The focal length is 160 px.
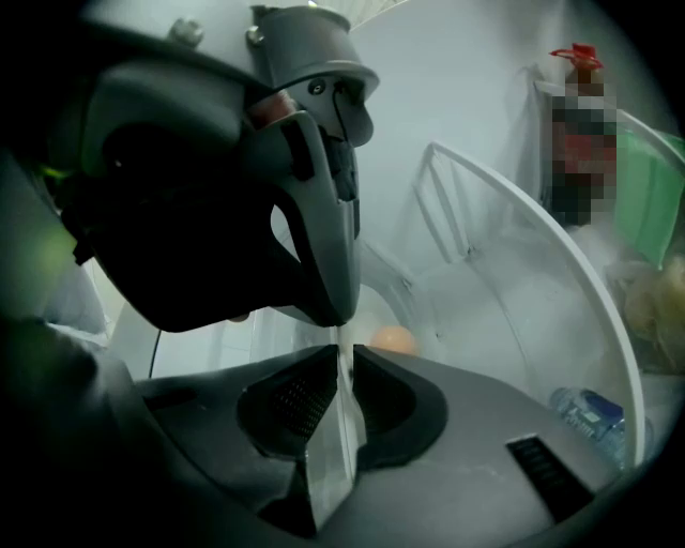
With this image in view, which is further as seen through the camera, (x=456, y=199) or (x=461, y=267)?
(x=461, y=267)

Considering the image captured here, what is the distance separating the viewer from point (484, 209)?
0.222m

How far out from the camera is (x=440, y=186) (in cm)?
19.0

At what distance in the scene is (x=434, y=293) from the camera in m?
0.348

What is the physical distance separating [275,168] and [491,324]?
39.1cm

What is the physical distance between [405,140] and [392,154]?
0.021 meters

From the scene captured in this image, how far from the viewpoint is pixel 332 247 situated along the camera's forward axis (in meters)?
0.082

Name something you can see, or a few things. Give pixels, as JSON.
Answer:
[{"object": "egg", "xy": [393, 340]}]

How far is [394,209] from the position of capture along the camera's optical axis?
0.218 meters

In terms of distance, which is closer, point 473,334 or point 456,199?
point 456,199

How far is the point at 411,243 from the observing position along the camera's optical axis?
0.911 feet

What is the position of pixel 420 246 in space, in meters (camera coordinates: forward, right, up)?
(0.288, 0.143, 0.045)

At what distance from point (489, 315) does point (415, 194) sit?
272 millimetres

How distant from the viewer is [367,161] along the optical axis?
0.162 metres

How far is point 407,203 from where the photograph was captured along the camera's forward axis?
212 mm

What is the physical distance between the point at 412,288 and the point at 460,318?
131mm

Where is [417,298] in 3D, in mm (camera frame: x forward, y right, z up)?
(368, 178, -66)
